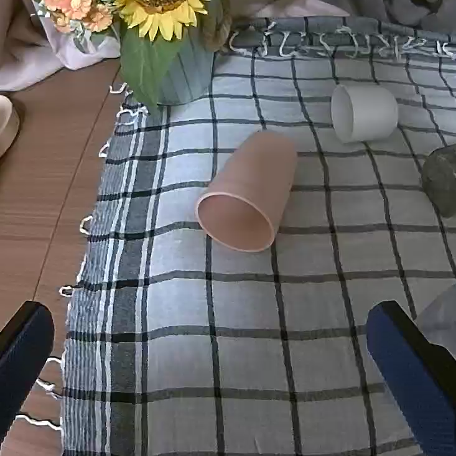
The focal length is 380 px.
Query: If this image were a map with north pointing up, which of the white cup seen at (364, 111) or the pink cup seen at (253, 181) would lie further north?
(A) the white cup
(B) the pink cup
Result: (A) the white cup
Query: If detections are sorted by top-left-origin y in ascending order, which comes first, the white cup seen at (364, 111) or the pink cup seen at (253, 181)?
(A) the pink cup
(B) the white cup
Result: (B) the white cup
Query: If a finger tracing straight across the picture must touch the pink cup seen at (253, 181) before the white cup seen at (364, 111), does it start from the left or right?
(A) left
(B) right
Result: (A) left
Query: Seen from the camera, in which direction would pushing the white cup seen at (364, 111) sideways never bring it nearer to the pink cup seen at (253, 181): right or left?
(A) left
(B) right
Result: (B) right
